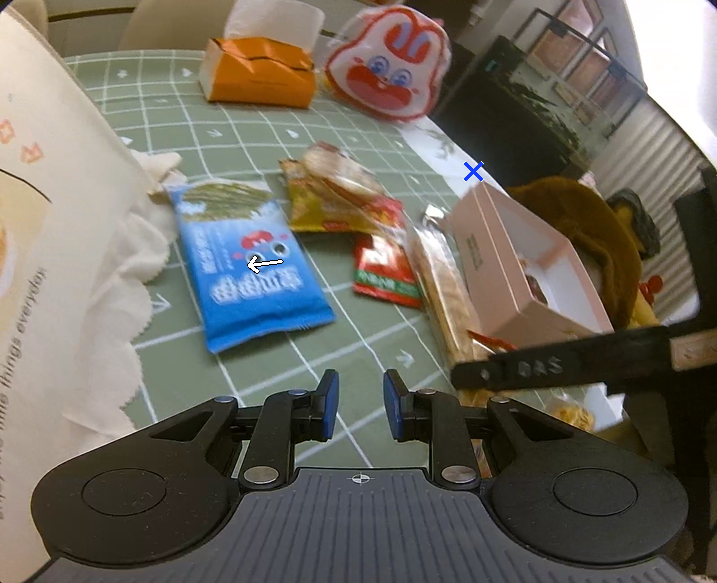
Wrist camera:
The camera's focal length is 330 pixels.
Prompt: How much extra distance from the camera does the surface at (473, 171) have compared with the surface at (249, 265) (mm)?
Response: Around 352 mm, I think.

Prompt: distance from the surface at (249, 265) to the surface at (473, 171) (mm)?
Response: My estimate is 501 mm.

